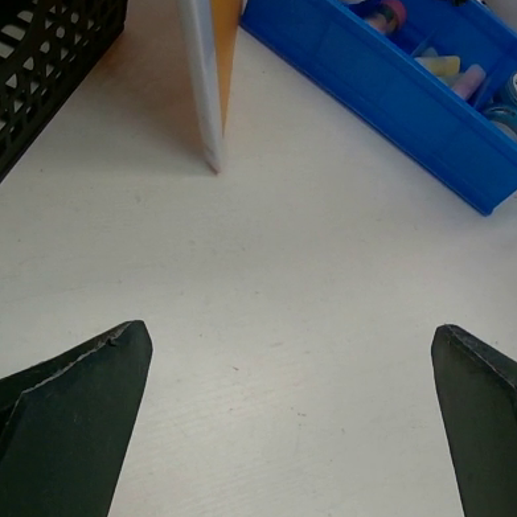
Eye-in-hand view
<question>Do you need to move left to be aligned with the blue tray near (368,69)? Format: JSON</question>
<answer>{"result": false}</answer>
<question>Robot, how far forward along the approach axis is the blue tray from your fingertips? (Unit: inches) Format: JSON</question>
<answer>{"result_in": 15.4}</answer>
